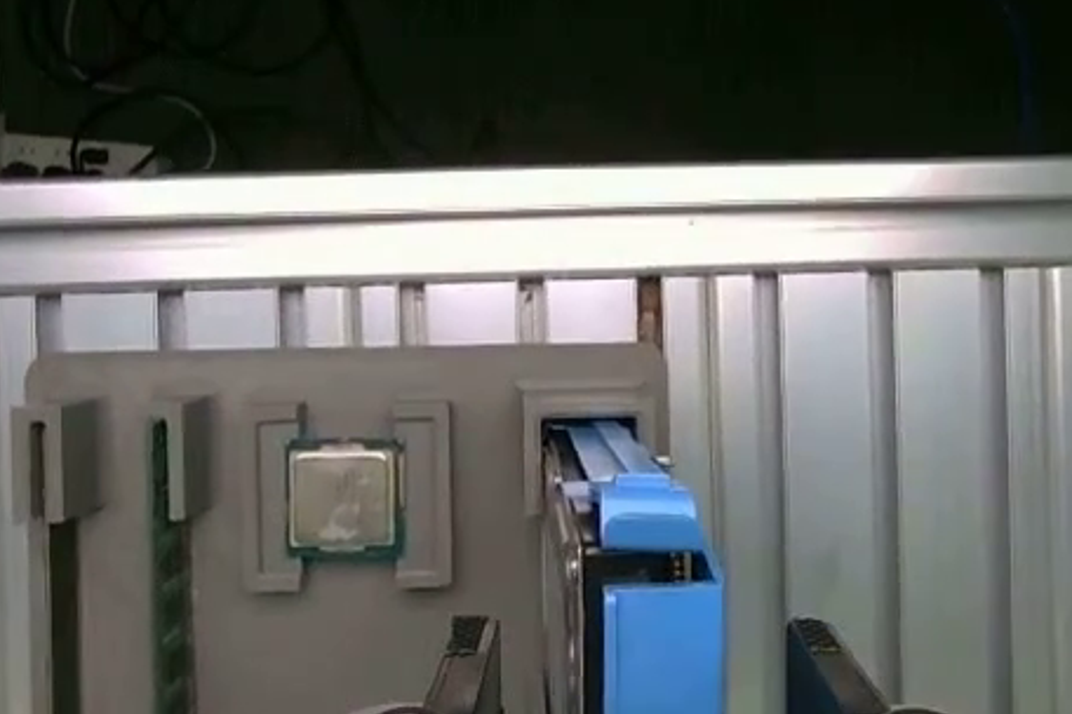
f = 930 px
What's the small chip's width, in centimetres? 3.4 centimetres
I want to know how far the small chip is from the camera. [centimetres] 28.9 centimetres
